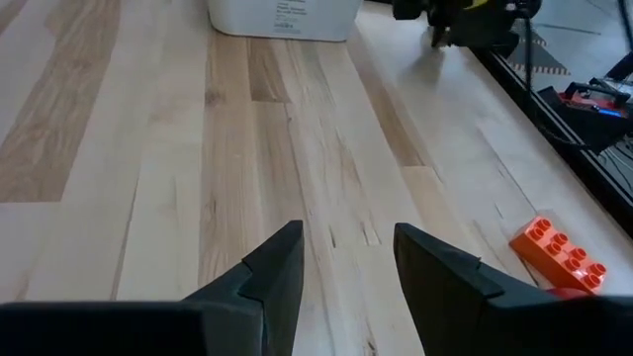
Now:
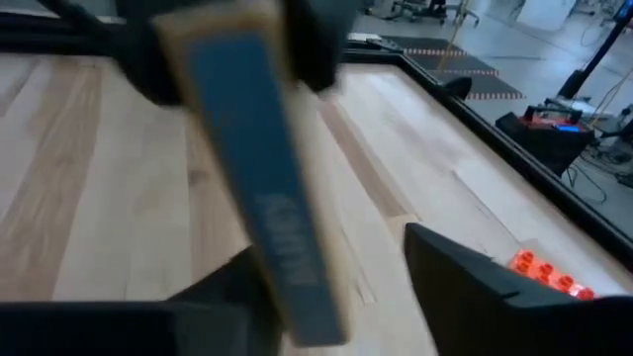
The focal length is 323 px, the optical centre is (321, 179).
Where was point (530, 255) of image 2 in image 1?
[546, 223]
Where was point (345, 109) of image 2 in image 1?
[374, 47]
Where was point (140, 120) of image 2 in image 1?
[162, 32]
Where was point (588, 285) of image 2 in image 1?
[600, 261]
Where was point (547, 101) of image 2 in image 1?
[593, 81]
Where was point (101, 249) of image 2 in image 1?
[113, 152]
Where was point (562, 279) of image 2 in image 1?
[574, 251]
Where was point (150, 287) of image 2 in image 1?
[158, 194]
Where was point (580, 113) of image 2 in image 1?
[626, 97]
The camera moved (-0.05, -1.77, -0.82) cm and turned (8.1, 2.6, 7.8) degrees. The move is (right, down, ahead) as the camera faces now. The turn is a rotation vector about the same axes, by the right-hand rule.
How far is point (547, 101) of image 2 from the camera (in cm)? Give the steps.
Match in image 1: (593, 81)
Lens distortion: small
Corrected for the turn = (593, 81) rotated by (-8.1, -2.6, -7.8) degrees = (548, 99)
Parallax in y = 99 − 101 = -2 px, too small to triangulate
Depth by eye ≈ 263.6 cm
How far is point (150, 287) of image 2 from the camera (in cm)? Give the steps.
Match in image 1: (158, 194)
Lens distortion: small
Corrected for the turn = (158, 194) rotated by (-8.1, -2.6, -7.8) degrees = (142, 265)
Parallax in y = 265 − 287 = -22 px
Pixels from centre = 265 − 179 = 86 px
Depth = (focal length × move down − pixels from centre × move ahead) ÷ parallax = (323 × (-1.77) − 86 × (-0.82)) ÷ (-22) = (-571.71 − (-70.52)) ÷ (-22) = -501.19 ÷ (-22) = 22.8 cm
